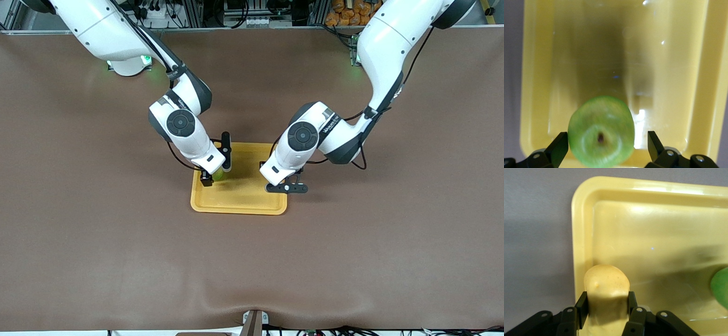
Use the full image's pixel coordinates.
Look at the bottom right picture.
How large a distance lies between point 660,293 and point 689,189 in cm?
17.0

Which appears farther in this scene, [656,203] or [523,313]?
[523,313]

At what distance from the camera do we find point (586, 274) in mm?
158

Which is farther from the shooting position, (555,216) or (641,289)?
(641,289)

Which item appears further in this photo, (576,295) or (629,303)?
(576,295)

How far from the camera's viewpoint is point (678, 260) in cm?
22.7

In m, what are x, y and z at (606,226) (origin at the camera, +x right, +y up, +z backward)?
(-0.015, 0.041, -0.203)

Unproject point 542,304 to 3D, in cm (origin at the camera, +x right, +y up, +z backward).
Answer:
(-12.6, -8.7, -22.7)

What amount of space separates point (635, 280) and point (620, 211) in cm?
11.5

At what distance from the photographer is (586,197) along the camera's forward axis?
17.2cm

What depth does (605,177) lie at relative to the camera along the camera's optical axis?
160 mm

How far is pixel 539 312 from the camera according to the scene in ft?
0.363

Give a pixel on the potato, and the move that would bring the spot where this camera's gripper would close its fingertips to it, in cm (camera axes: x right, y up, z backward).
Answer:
(606, 284), offset (-0.1, 3.0, 2.0)

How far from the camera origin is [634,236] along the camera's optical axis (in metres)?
0.210

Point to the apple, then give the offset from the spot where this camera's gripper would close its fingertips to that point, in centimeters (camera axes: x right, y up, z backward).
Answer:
[720,288], offset (17.2, 0.8, -4.5)

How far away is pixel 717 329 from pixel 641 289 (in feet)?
0.551

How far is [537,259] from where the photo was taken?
206 millimetres

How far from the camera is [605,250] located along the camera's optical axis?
21.3cm

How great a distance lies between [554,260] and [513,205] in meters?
0.092
